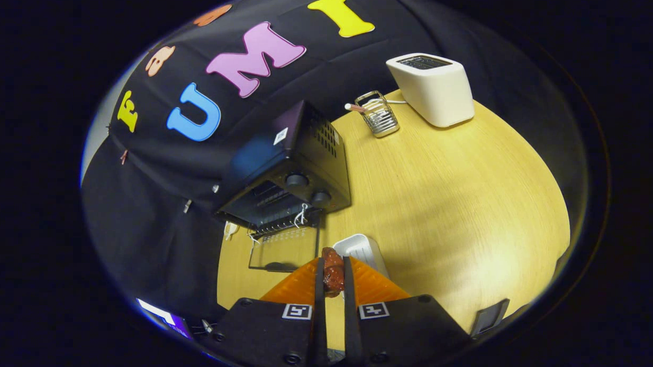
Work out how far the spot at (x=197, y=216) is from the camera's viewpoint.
roughly 89.6 centimeters
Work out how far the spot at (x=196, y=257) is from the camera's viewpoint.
roughly 73.2 centimeters
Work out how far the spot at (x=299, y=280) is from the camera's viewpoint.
roughly 10.0 centimeters
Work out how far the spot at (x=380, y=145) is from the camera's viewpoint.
roughly 41.0 centimeters
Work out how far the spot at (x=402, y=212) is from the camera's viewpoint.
roughly 28.1 centimeters
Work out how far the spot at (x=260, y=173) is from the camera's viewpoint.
roughly 26.9 centimeters
